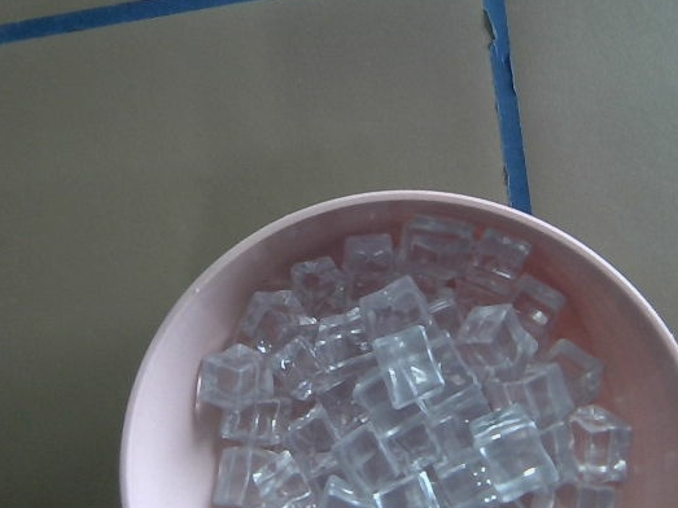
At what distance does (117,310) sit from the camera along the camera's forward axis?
0.319 meters

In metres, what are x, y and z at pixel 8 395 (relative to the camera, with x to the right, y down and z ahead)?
(-0.178, 0.077, 0.328)

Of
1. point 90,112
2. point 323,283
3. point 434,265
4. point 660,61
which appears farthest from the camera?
point 90,112

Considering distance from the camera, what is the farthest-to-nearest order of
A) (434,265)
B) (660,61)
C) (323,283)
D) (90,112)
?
1. (90,112)
2. (660,61)
3. (323,283)
4. (434,265)

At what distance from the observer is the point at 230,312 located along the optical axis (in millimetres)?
251

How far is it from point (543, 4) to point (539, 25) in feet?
0.033

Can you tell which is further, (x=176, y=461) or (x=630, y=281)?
(x=630, y=281)

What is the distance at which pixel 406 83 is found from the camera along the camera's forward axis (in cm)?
29.5

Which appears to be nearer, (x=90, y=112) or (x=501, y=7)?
(x=501, y=7)

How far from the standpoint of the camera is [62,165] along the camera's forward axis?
0.316m

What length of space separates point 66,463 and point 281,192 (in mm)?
186

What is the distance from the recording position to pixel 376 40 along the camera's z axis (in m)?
0.295

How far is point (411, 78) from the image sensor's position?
0.966ft

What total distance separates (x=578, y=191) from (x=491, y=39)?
0.086 meters

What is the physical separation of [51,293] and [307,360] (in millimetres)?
156

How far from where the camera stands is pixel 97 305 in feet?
1.049

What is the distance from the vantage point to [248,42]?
30.2 cm

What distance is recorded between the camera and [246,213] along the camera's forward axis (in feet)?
1.011

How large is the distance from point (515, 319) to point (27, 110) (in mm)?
267

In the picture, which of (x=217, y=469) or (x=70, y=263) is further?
(x=70, y=263)

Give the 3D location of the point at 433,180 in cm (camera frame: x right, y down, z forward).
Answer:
(4.7, -3.7, 29.7)

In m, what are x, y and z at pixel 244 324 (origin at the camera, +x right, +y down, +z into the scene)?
(-0.041, 0.031, 0.263)

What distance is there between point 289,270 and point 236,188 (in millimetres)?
70
